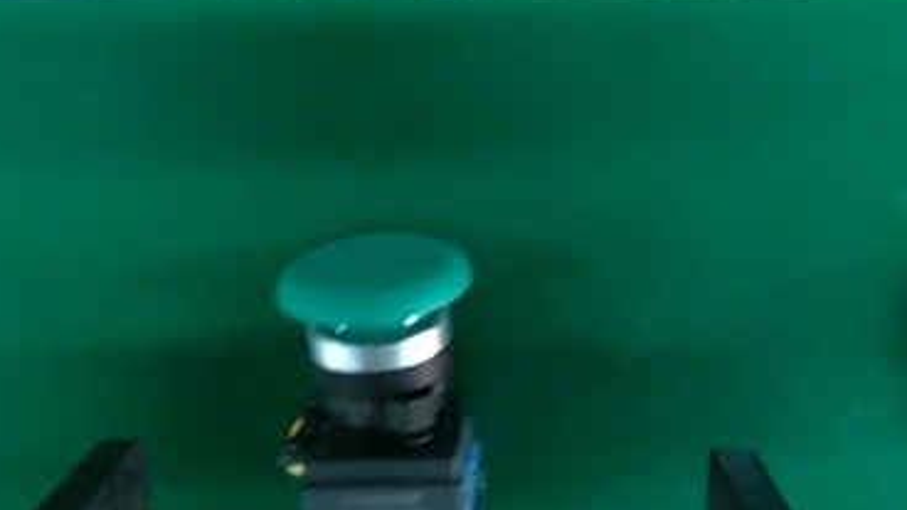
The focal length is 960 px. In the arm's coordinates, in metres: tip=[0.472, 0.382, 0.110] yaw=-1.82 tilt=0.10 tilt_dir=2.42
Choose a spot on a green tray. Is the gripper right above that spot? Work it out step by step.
Green tray: at (8, 220)
Where the gripper would land: (451, 386)
Error right in the picture ≈ -0.098 m
Error up in the picture ≈ 0.030 m
Picture right, in the arm's axes = (cos(yaw), sin(yaw)) = (cos(-1.82), sin(-1.82)) = (-0.247, -0.969)
Picture up, in the arm's axes = (-sin(yaw), cos(yaw)) = (0.969, -0.247)
Move = error right × picture right + error up × picture up = -0.098 × (-0.247, -0.969) + 0.030 × (0.969, -0.247) = (0.053, 0.088) m
Goal = tip + move = (0.472, 0.382) + (0.053, 0.088) = (0.525, 0.470) m
Length of the move = √(0.053² + 0.088²) = 0.103 m
Lined up (within 0.02 m)? 0.103 ≥ 0.02, so no
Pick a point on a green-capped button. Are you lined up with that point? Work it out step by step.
Green-capped button: at (363, 287)
Where the gripper would land: (451, 386)
Error right in the picture ≈ -0.018 m
Error up in the picture ≈ 0.020 m
Picture right, in the arm's axes = (cos(yaw), sin(yaw)) = (cos(-1.82), sin(-1.82)) = (-0.247, -0.969)
Picture up, in the arm's axes = (-sin(yaw), cos(yaw)) = (0.969, -0.247)
Move = error right × picture right + error up × picture up = -0.018 × (-0.247, -0.969) + 0.020 × (0.969, -0.247) = (0.024, 0.013) m
Goal = tip + move = (0.472, 0.382) + (0.024, 0.013) = (0.496, 0.395) m
Length of the move = √(0.024² + 0.013²) = 0.027 m
Lined up (within 0.02 m)? 0.027 ≥ 0.02, so no
